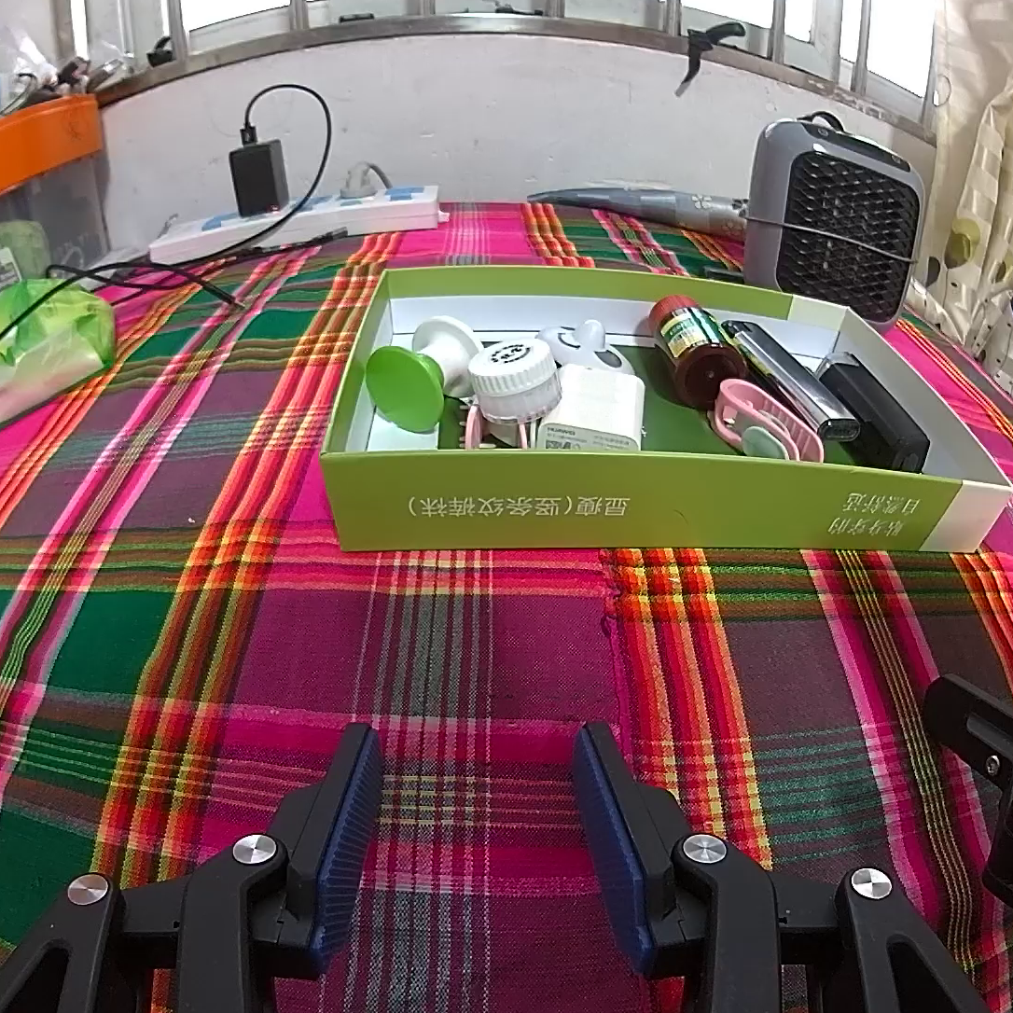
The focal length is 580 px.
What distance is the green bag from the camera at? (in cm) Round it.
Roughly 22cm from the viewpoint.
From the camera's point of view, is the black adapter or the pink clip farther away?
The black adapter is the farther one.
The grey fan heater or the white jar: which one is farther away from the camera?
Probably the grey fan heater.
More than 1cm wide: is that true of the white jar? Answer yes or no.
Yes.
